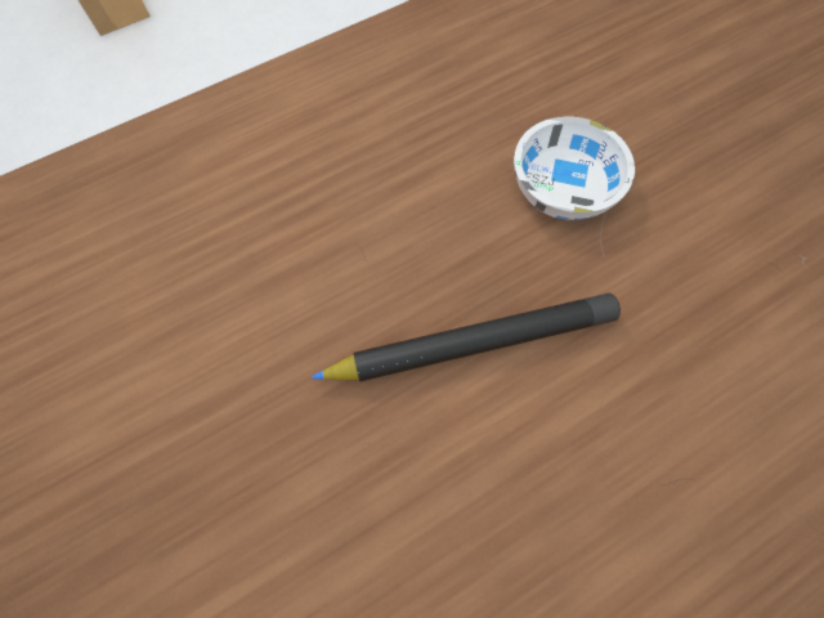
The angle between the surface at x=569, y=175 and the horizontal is 0°.
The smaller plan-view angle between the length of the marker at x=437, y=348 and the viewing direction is 79°.
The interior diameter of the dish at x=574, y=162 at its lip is 6 centimeters.
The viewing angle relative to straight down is 24°.
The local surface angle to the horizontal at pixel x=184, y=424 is 0°.
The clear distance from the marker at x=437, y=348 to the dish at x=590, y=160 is 4 centimeters.
